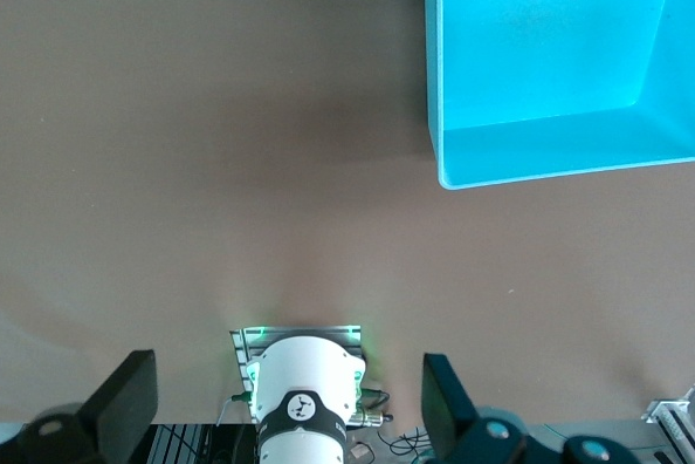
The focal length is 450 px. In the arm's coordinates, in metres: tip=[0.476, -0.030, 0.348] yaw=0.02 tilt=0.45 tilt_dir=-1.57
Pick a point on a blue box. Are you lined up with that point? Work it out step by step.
Blue box: pixel (561, 16)
Spot straight below the gripper: (310, 71)
Offset right in the picture ≈ 0.238 m
Offset up in the picture ≈ 0.052 m
Picture right, in the arm's axes = (cos(yaw), sin(yaw)) = (cos(0.02), sin(0.02)) = (1.000, 0.020)
Picture up, in the arm's axes = (-sin(yaw), cos(yaw)) = (-0.020, 1.000)
Move = offset right · picture right + offset up · picture up = 0.238 · (1.000, 0.020) + 0.052 · (-0.020, 1.000) = (0.237, 0.057) m
Goal = tip + move = (0.476, -0.030) + (0.237, 0.057) = (0.713, 0.027) m
Length of the move = √(0.237² + 0.057²) = 0.244 m
Lined up (within 0.02 m)? 0.244 ≥ 0.02, so no
